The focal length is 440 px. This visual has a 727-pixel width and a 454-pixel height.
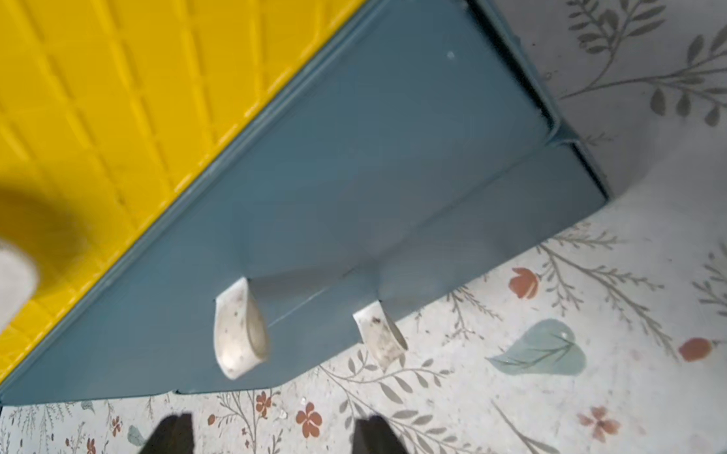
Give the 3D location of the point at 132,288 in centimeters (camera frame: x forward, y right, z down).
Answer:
(10.6, -6.0, 1.5)

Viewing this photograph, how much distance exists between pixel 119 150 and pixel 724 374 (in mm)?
185

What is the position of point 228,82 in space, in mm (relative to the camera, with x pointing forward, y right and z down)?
(66, -22, -22)

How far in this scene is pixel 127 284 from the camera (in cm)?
10.3

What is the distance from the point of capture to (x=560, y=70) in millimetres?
204

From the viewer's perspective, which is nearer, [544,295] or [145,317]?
[145,317]

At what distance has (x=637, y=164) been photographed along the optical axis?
0.185 m

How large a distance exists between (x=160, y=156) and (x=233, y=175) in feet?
0.051

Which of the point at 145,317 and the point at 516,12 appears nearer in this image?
the point at 145,317

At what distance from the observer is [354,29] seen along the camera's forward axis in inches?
2.67

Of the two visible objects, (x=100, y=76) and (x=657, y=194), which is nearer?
(x=100, y=76)

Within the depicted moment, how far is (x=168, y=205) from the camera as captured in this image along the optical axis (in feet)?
0.279

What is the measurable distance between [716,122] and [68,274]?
0.208 metres

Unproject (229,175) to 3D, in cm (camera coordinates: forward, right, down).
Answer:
(8.5, -2.7, -1.0)

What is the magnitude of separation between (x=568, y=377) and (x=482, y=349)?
0.031 meters

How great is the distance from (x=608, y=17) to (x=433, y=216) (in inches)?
5.02

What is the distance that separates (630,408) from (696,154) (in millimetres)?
84

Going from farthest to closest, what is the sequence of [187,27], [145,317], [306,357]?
[306,357]
[145,317]
[187,27]

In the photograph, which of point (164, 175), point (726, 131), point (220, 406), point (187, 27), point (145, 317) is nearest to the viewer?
point (187, 27)

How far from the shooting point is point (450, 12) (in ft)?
0.238

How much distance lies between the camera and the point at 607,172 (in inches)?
7.45

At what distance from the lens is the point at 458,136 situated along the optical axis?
104 mm

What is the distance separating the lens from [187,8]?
0.177 ft
